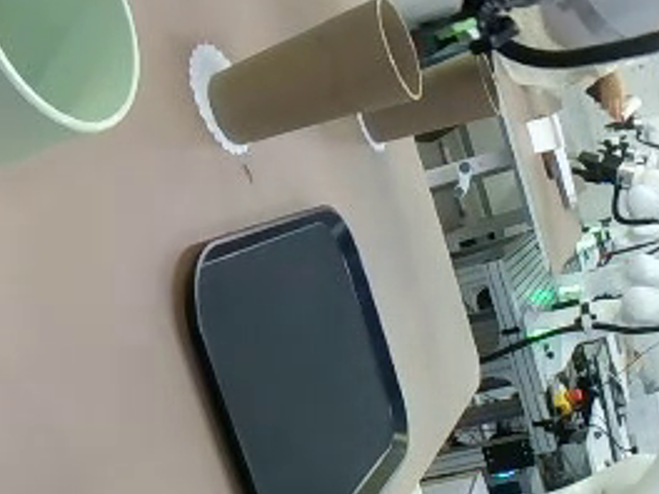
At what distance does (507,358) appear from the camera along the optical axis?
2.499m

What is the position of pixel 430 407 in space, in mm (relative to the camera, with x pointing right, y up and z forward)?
(120, -190, 1058)

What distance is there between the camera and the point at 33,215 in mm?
486

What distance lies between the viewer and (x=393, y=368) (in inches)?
36.18

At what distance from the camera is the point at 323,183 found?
92.0 cm

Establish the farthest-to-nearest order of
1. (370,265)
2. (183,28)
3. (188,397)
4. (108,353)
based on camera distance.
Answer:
(370,265), (183,28), (188,397), (108,353)

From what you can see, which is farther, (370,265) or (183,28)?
(370,265)

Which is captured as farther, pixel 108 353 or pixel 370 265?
pixel 370 265

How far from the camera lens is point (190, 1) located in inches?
29.02

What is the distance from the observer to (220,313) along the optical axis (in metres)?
0.646

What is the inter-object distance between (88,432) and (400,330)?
0.586 m

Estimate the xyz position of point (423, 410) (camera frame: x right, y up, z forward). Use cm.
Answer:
(10.8, -18.8, 102.9)

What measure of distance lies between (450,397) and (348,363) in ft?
1.125

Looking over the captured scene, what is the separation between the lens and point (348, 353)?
2.768ft

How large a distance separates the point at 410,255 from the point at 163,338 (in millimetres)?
609

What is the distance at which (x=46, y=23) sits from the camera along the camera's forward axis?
32.6 cm

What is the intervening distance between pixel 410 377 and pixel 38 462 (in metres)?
0.636

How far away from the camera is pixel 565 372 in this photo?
8.628 feet

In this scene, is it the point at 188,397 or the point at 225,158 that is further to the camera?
the point at 225,158

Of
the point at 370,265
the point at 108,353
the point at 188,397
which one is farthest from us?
the point at 370,265

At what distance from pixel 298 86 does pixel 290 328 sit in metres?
0.199

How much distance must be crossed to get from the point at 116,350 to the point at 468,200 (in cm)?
293.3

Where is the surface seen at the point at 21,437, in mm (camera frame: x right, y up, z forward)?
(-156, -92, 430)
